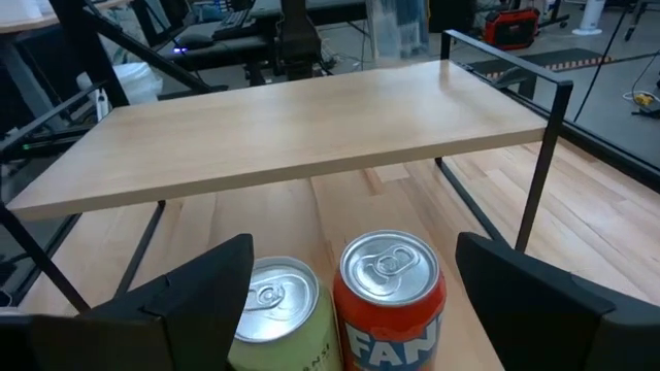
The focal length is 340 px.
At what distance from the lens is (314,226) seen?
0.399 m

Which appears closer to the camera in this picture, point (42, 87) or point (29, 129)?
point (29, 129)

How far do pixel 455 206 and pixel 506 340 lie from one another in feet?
1.107

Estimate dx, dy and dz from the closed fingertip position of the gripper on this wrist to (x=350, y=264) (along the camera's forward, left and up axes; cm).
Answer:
(8.5, -0.2, -2.6)

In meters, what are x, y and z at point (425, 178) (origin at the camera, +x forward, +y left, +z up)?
(0.453, -0.132, 0.011)

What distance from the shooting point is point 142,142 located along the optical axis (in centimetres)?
30.2

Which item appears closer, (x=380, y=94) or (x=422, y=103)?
(x=422, y=103)

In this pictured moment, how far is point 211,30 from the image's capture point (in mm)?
1123

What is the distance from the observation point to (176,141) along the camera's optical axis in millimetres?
297

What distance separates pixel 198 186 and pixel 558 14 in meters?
4.808

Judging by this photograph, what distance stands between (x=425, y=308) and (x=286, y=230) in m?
0.250

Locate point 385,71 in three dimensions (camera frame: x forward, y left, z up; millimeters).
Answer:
(398, -68, 138)

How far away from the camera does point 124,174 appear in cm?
25.9

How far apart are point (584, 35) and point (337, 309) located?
438.4cm

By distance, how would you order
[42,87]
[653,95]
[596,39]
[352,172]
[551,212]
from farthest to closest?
[596,39] > [653,95] > [42,87] > [352,172] > [551,212]

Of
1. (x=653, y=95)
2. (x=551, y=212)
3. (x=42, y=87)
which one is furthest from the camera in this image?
(x=653, y=95)

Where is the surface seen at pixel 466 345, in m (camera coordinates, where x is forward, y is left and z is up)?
(0.264, -0.110, -0.127)

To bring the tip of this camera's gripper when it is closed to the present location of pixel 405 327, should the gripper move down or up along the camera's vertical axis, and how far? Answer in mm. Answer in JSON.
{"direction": "down", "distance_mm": 53}

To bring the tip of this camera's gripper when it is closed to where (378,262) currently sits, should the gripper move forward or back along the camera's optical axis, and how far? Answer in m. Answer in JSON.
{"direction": "forward", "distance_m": 0.083}

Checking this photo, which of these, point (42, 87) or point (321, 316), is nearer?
point (321, 316)

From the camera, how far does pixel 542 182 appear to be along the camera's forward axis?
0.898 ft

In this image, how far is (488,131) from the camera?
25.3 cm

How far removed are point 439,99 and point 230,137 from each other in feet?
0.638

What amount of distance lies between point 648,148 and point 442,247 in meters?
2.139

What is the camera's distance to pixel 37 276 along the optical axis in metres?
0.378

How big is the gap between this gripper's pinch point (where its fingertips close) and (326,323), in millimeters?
89

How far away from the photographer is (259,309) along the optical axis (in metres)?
0.175
